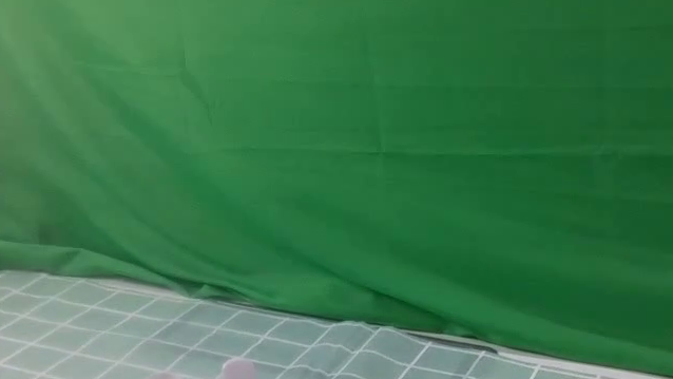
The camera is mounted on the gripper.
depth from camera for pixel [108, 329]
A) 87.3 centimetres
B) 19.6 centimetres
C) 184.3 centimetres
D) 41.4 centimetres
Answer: A) 87.3 centimetres
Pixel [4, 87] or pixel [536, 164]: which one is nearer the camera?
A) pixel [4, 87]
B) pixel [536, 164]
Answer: B) pixel [536, 164]
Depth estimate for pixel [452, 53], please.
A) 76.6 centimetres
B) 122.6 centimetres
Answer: A) 76.6 centimetres
